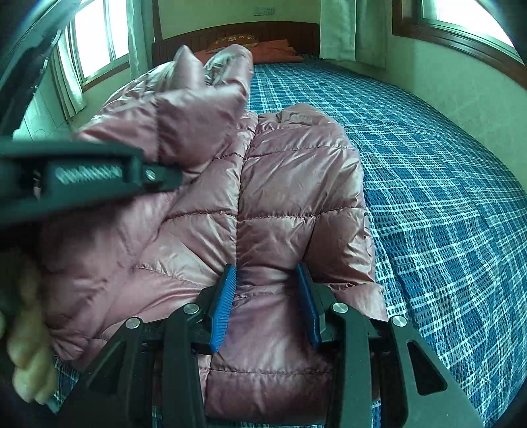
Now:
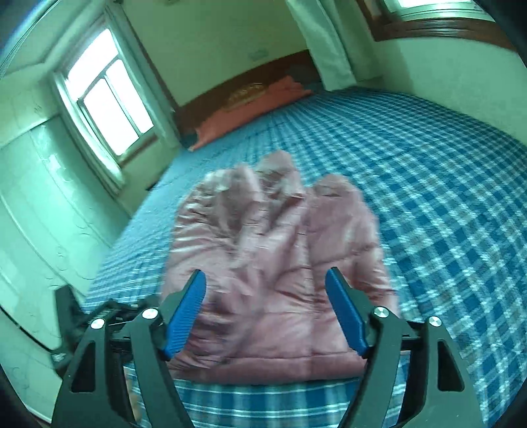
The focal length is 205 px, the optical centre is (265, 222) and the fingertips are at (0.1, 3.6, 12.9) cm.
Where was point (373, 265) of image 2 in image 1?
[350, 234]
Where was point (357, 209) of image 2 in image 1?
[336, 143]
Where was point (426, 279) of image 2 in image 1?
[421, 274]
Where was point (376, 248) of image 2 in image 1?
[358, 209]
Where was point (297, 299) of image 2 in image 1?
[208, 265]
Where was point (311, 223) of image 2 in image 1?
[258, 145]
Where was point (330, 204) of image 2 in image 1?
[294, 132]
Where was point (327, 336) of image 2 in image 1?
[249, 340]
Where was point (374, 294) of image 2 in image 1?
[348, 282]
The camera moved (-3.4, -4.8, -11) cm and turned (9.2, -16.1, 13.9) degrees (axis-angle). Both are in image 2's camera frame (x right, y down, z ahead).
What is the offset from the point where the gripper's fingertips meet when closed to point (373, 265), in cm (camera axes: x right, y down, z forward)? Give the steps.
Match in image 1: (350, 234)
Lens distortion: too large to triangulate
Estimated depth ≈ 21.6 cm
Right of the camera ≈ 12.9 cm
Down from the camera ≈ 5.2 cm
From the fingertips = (right, down, depth) - fingertips = (12.9, 5.2, 21.6) - (0.1, 3.6, 12.9) = (12.8, 1.6, 8.7) cm
Is that point where the fingertips would close? no
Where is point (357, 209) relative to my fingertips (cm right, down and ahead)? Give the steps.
Match in image 1: (336, 143)
Lens distortion: too large to triangulate
Estimated depth ≈ 27.1 cm
Right of the camera ≈ 13.2 cm
Down from the camera ≈ -1.8 cm
From the fingertips = (right, down, depth) - fingertips = (13.2, -1.8, 27.1) - (0.1, 3.6, 12.9) = (13.1, -5.4, 14.2) cm
Is that point where the fingertips would close? no
